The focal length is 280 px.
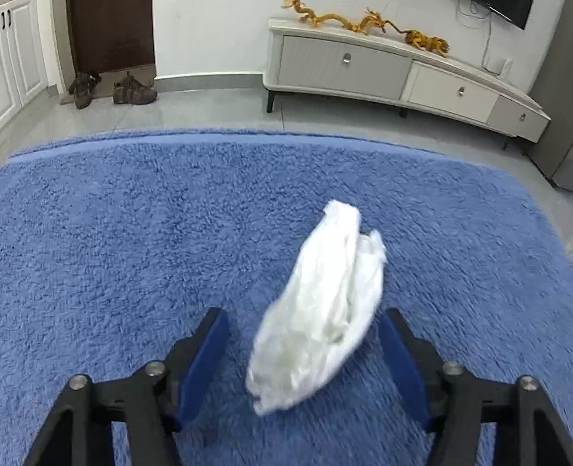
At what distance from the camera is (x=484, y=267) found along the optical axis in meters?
0.16

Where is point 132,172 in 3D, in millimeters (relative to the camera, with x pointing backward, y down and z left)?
(-179, -44, 111)

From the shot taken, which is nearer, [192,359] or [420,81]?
[192,359]

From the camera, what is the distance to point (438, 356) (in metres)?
0.07

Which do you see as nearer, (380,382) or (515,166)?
(380,382)

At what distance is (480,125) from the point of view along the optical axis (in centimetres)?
126.1

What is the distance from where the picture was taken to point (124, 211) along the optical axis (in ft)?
0.52

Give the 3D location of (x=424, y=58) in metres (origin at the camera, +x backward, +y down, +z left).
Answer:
(-0.999, -0.808, -0.614)

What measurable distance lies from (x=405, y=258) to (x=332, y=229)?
5.2cm

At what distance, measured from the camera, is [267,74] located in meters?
1.09

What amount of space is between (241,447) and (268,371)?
3.7 centimetres

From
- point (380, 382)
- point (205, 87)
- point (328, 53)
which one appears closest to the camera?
point (380, 382)

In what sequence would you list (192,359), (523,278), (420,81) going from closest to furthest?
(192,359)
(523,278)
(420,81)

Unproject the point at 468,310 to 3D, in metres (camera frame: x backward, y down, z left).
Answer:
(-0.135, 0.045, -0.105)

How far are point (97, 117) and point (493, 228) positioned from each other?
5.475 feet

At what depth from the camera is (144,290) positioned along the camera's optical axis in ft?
0.42

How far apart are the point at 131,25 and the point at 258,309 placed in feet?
7.51

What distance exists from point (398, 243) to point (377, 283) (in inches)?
1.87

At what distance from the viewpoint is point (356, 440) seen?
92 mm

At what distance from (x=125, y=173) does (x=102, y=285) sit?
90 mm

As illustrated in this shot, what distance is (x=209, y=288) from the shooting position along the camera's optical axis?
0.435 ft

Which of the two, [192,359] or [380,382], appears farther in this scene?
[380,382]

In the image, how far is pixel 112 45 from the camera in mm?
1484
